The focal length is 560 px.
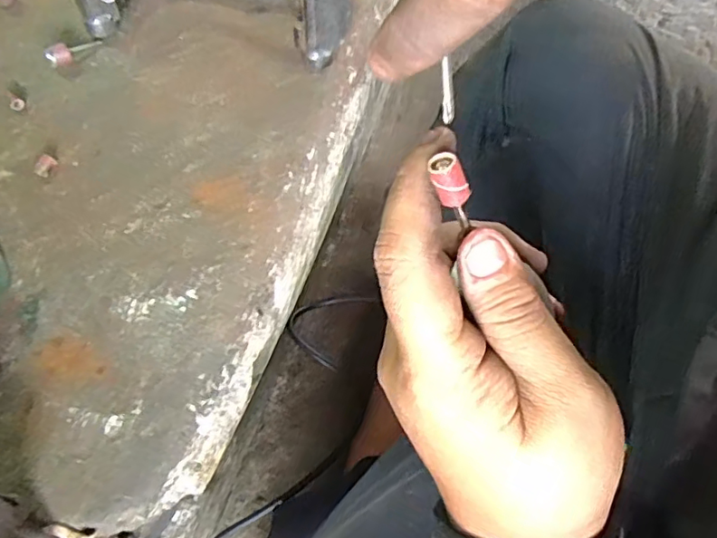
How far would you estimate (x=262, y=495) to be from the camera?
0.496 meters

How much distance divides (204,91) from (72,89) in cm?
9.1

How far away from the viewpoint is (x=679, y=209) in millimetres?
357

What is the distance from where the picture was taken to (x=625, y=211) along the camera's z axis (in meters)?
0.370

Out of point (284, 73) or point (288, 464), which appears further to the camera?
point (288, 464)

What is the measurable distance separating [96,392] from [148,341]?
0.123 ft

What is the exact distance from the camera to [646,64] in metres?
0.375

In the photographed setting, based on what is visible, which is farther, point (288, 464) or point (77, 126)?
point (288, 464)

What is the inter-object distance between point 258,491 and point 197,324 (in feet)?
0.793

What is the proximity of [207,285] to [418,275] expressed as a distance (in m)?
0.207

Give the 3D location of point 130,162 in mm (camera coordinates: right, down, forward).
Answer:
(-147, -69, 364)

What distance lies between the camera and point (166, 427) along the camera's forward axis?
30.1cm

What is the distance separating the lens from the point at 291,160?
0.370m

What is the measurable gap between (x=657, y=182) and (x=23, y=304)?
1.292 feet

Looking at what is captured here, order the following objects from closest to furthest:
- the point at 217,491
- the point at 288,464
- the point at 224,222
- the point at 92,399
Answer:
the point at 92,399 < the point at 224,222 < the point at 217,491 < the point at 288,464

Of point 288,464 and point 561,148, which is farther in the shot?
point 288,464

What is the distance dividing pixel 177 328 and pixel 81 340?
0.176 ft

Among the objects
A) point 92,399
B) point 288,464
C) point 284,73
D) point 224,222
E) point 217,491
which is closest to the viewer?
point 92,399

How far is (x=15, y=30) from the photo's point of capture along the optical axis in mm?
411

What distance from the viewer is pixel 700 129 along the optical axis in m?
0.365

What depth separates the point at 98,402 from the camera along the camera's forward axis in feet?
0.990

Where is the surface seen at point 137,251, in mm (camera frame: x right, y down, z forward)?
(-133, -11, 338)

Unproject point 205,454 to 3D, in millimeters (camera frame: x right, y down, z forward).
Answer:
(-86, 104, 317)
